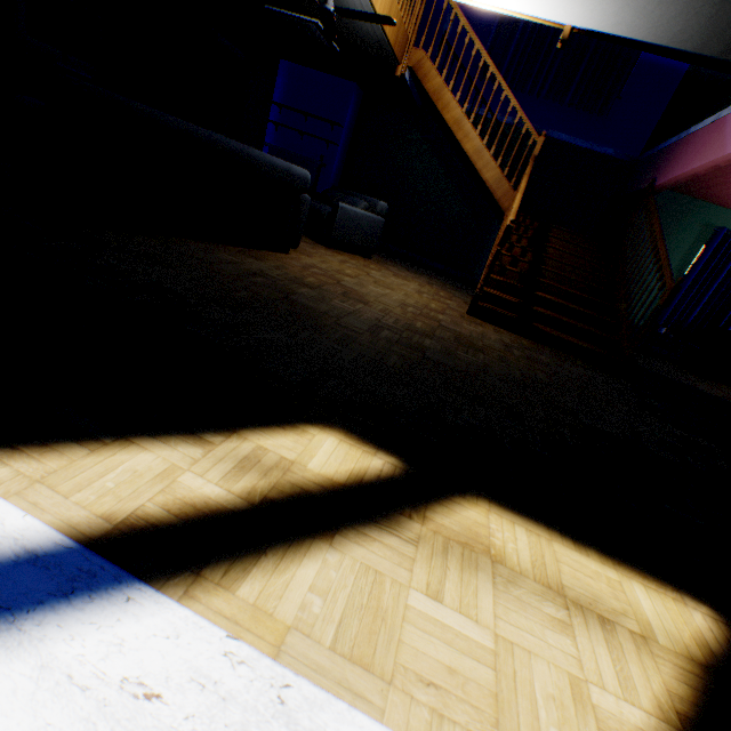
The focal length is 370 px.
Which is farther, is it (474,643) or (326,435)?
(326,435)

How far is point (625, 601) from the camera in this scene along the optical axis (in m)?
1.25

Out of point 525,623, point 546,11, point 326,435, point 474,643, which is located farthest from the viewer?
point 546,11

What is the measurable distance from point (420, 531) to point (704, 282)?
401 inches

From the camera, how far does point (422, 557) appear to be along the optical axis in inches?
44.7

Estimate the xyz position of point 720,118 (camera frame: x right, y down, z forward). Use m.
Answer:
(4.95, -3.45, 5.11)

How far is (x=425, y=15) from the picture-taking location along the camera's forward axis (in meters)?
8.17

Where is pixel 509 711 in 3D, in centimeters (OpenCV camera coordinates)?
(33, 79, 83)

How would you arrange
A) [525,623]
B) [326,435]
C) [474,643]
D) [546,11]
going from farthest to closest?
[546,11] > [326,435] > [525,623] > [474,643]

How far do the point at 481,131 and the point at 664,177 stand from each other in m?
4.06

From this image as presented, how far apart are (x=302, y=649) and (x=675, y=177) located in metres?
7.93

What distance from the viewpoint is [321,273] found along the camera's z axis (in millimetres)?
4348

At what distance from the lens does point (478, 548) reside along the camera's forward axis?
125 cm

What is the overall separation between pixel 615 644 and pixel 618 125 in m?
10.1

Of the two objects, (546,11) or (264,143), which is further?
(264,143)

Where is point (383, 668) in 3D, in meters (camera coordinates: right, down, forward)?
(0.04, 0.69, 0.83)

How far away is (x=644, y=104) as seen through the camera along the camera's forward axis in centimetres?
760

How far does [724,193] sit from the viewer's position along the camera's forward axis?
6.94m

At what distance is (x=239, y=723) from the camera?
0.67 meters

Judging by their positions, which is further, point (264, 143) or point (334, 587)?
point (264, 143)

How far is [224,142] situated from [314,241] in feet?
10.3

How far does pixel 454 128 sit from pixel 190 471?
7.71 m

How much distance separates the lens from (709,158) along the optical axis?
4.93m
